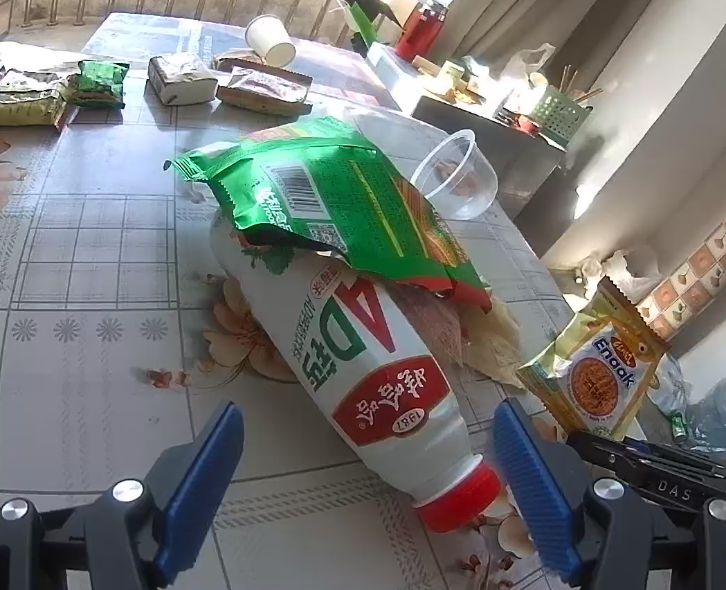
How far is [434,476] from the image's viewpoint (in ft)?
0.552

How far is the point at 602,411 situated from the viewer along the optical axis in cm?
24.7

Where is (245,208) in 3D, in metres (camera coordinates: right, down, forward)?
(-0.050, -0.037, 0.174)

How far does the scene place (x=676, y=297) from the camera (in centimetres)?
122.6

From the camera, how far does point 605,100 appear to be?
43.85 inches

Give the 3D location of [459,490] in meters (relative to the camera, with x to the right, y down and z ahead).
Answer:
(0.041, 0.084, 0.166)

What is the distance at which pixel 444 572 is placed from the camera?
6.98 inches

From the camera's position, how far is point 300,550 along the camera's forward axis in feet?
0.533

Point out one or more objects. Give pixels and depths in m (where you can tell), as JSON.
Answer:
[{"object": "clear plastic cup", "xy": [458, 178]}, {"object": "table", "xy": [22, 309], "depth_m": 0.172}, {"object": "red cap", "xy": [458, 500], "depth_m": 0.166}, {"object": "paper cup", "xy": [271, 41], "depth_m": 0.573}, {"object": "green snack bag", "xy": [347, 199], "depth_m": 0.213}, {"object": "white AD bottle", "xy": [368, 365], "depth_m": 0.173}]

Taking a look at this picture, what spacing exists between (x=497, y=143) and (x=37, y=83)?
1024 mm

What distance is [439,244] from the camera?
0.926ft

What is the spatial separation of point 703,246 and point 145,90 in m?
1.618

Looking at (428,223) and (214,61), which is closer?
(428,223)

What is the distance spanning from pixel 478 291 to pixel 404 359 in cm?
11.9

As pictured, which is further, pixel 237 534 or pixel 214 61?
pixel 214 61

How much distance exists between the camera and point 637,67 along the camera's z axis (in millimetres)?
986

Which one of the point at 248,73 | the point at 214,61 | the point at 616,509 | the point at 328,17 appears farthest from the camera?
the point at 328,17

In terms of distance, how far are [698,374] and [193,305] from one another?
1.811 metres
